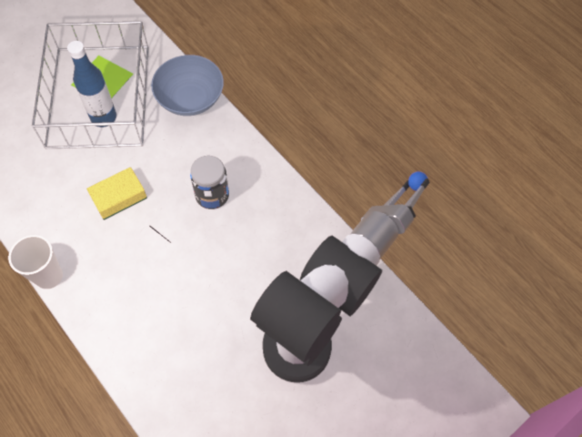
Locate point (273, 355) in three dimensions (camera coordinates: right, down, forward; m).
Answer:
(-0.033, 0.252, 1.232)

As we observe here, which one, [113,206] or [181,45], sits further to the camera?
[181,45]

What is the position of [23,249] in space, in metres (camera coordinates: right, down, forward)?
(-0.506, 0.059, 1.264)

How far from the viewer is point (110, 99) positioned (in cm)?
144.5

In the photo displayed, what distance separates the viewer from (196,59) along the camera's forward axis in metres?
1.516

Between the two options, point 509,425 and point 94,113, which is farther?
point 94,113

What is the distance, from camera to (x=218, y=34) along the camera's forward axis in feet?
8.956

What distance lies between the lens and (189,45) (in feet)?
8.858

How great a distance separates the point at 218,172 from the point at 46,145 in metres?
0.421

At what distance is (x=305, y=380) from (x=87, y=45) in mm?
943

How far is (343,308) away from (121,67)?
81.3 centimetres

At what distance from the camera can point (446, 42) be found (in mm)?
2731

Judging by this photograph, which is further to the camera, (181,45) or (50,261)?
(181,45)

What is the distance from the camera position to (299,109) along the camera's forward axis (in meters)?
2.571

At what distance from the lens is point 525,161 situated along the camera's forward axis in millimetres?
2485

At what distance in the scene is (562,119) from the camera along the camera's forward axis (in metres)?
2.571

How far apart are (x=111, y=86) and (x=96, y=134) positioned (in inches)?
5.06
